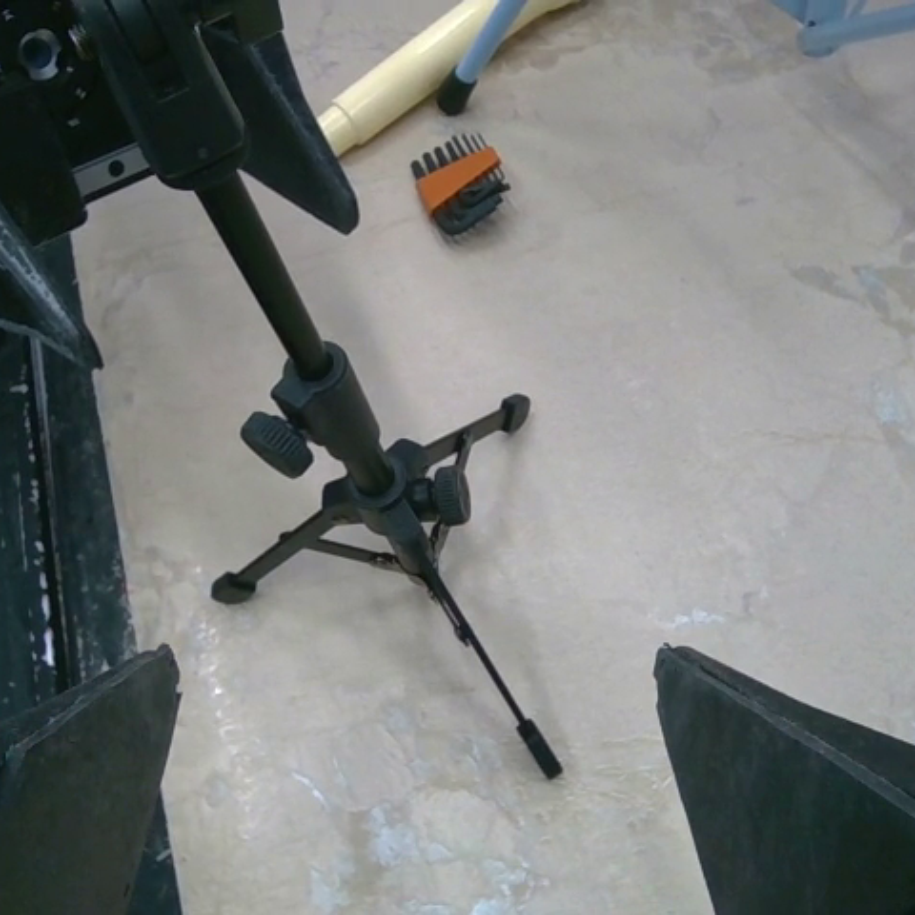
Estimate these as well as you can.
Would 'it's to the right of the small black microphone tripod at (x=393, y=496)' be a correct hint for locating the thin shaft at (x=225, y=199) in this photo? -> no
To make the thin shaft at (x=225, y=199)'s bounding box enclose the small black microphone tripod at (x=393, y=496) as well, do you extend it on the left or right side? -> right
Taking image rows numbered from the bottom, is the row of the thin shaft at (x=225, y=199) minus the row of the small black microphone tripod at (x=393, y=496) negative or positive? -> positive
